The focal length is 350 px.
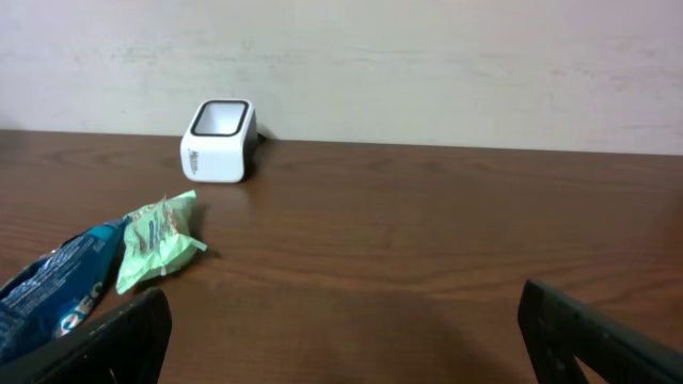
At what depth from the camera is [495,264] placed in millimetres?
352

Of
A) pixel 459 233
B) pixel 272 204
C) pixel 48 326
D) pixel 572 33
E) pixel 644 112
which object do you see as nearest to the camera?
pixel 48 326

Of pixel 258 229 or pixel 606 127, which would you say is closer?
pixel 258 229

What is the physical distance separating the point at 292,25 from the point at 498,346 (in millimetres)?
493

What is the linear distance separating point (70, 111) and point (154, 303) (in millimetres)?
738

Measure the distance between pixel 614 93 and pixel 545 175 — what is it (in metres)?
0.172

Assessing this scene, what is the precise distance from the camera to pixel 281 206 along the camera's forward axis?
1.467ft

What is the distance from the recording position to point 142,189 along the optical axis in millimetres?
486

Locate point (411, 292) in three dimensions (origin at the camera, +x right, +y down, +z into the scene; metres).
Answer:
(0.068, 0.095, 0.322)

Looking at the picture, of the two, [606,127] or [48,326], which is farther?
[606,127]

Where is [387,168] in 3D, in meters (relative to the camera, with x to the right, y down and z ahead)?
(0.076, -0.035, 0.535)

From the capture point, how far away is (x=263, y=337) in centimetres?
28.2

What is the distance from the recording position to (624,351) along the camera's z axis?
6.1cm

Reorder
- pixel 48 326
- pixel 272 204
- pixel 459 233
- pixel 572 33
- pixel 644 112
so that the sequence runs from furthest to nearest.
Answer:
pixel 644 112, pixel 572 33, pixel 272 204, pixel 459 233, pixel 48 326

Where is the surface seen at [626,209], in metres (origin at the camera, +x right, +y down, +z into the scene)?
(0.364, 0.024, 0.432)

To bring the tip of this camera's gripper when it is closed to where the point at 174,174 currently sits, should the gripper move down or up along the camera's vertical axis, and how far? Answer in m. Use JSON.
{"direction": "up", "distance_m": 0.059}

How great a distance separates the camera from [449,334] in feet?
0.929

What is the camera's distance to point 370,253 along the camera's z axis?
1.210ft

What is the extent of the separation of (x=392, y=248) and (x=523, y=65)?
0.364m

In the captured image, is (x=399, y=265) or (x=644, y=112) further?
(x=644, y=112)

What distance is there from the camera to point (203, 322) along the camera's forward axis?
0.969ft

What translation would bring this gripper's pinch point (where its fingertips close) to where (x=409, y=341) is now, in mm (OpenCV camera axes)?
(57, 87, 183)

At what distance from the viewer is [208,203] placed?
454mm

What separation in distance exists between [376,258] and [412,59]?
1.083 feet

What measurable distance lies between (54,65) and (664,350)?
2.649ft

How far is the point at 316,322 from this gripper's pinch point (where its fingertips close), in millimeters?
216

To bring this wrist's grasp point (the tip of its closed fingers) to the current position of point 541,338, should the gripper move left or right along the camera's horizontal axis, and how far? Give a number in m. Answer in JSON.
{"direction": "right", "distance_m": 0.051}
